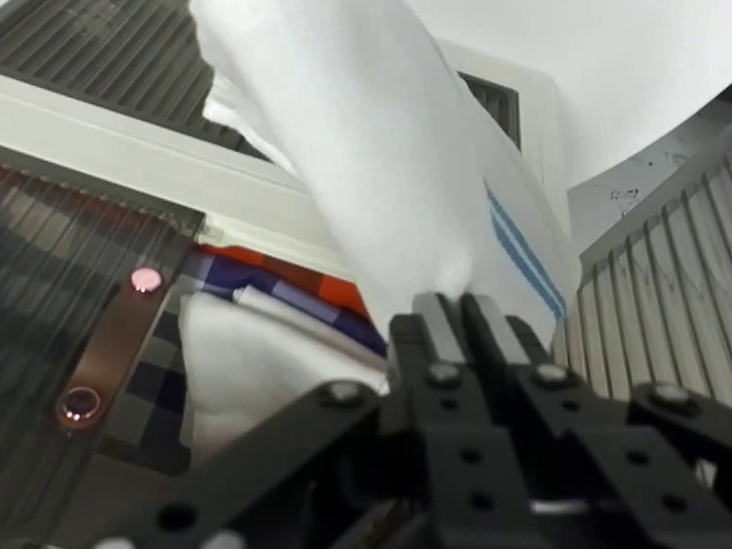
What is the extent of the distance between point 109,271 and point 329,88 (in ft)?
0.727

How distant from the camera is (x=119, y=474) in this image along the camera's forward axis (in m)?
0.590

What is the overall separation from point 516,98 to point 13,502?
486mm

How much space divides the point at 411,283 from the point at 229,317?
26.3 centimetres

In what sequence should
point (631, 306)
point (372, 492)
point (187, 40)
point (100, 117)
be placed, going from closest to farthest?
1. point (372, 492)
2. point (631, 306)
3. point (100, 117)
4. point (187, 40)

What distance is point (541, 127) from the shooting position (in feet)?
1.879

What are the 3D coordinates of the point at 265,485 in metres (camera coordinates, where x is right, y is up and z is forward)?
(-0.014, -0.030, 0.098)

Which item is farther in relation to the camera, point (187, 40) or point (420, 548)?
point (187, 40)

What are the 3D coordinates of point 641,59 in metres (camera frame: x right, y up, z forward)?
(0.245, 0.192, 0.635)

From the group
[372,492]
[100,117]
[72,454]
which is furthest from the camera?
[100,117]

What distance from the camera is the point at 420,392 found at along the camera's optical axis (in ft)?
0.409

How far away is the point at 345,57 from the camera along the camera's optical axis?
0.563ft

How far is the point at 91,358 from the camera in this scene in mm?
302

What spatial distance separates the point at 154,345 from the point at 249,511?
438 mm

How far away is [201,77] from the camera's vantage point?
482mm

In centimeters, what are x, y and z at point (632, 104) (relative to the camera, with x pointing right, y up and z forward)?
(24.9, 15.9, 66.7)

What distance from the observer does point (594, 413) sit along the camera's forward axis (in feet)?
0.392

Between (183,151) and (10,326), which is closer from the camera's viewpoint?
(10,326)

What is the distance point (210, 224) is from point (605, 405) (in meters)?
0.305

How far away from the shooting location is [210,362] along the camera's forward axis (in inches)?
16.48

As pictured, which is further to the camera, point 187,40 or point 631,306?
point 187,40

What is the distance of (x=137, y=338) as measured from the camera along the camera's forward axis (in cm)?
31.6

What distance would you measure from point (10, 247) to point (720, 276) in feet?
1.088
